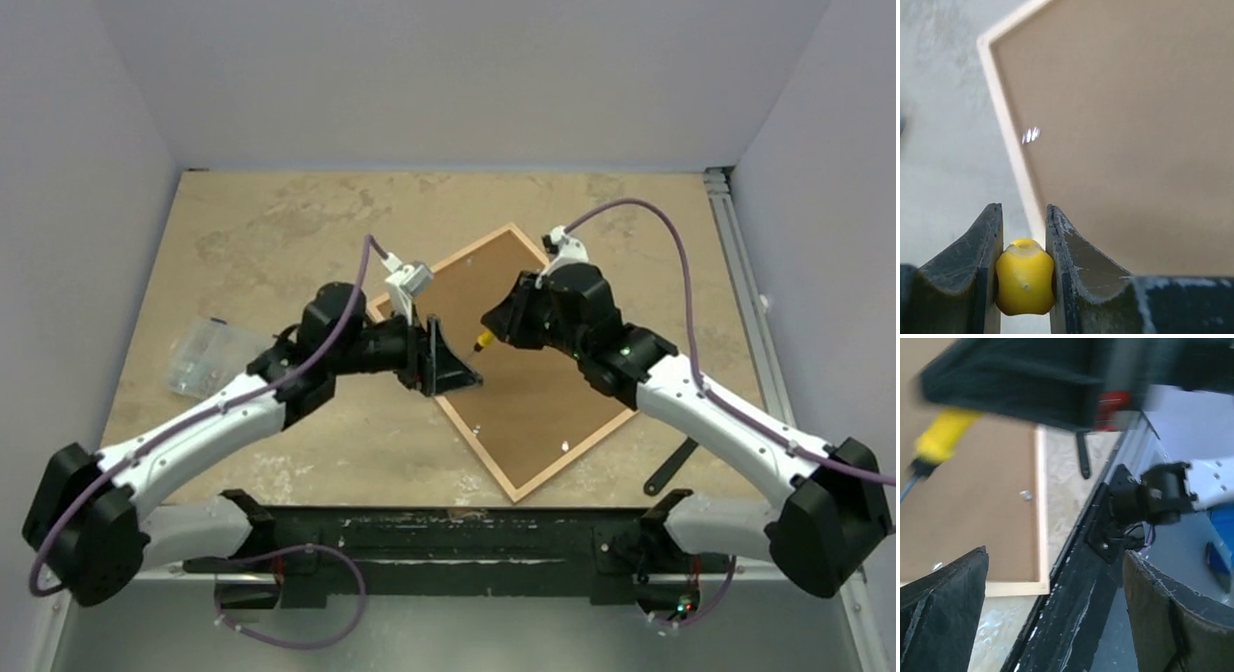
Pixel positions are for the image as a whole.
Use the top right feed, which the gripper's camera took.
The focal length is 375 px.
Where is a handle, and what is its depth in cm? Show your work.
Position in the image: (1025, 282)
Edge pixels: (1024, 238), (1026, 313)
Span in pixels = √((1026 − 1024)² + (313 − 238)²) = 75 px
Real span ≈ 1.9 cm
Depth = focal length × real span / span in pixels = 375 × 1.9 / 75 = 9.5 cm
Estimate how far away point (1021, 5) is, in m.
0.395
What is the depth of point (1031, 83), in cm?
36.6
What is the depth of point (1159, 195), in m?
0.287
